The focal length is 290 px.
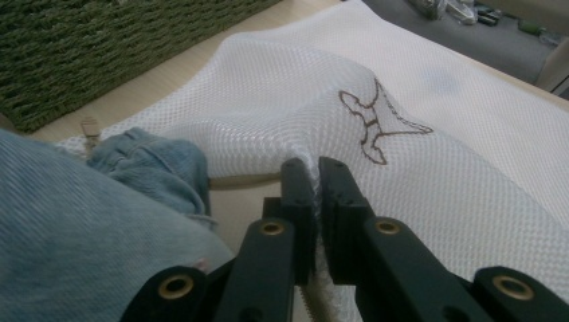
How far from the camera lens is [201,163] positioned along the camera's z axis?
156mm

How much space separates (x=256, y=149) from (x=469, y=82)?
32.4 cm

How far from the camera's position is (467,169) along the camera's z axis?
208mm

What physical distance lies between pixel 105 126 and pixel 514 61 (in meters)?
2.330

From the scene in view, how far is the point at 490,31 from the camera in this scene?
2009 mm

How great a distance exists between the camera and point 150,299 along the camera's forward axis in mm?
52

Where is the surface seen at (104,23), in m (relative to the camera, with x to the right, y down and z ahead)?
(-0.150, -0.115, 0.242)

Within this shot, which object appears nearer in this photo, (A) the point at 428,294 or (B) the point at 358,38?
(A) the point at 428,294

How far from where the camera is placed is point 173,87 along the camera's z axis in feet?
0.956

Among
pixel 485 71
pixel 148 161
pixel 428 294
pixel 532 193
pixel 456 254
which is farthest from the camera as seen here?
pixel 485 71

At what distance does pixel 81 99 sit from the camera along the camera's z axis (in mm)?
260

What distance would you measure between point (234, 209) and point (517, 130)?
30.3 centimetres

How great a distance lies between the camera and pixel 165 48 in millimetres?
305

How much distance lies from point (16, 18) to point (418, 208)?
304mm

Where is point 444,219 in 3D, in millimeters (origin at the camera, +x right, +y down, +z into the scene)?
(111, 40, 200)

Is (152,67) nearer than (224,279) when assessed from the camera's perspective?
No

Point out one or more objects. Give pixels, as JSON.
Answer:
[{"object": "mesh", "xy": [435, 167]}]

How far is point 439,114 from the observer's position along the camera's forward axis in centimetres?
30.8
